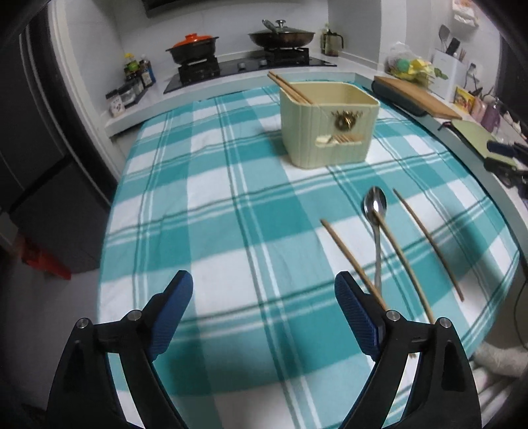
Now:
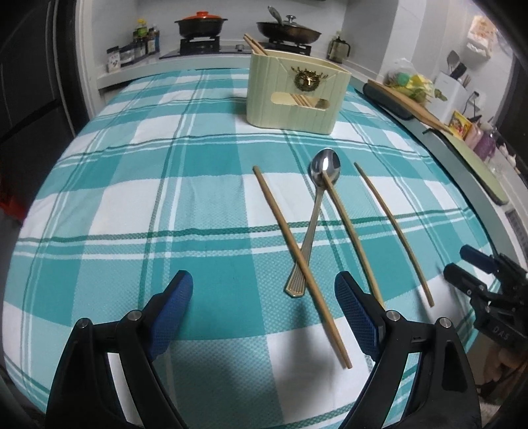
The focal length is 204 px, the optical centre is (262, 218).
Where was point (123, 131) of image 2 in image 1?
[172, 194]
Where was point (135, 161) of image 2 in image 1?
[207, 232]
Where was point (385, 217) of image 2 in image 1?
[424, 237]
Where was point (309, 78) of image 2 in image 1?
[347, 119]
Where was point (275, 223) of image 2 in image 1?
[352, 269]
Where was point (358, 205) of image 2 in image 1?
[404, 233]
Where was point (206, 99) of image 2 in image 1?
[240, 140]
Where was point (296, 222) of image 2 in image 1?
[367, 264]
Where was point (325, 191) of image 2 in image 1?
[379, 228]
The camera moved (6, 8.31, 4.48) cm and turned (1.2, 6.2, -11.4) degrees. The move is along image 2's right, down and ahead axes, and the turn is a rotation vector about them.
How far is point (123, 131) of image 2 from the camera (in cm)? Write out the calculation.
Same point in image 1: (172, 194)
Lens distortion: too large to triangulate
Depth by eye ≈ 27.6 cm
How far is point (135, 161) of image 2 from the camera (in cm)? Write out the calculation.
Same point in image 1: (207, 232)
Lens distortion: too large to triangulate
Depth by eye ≈ 22.9 cm
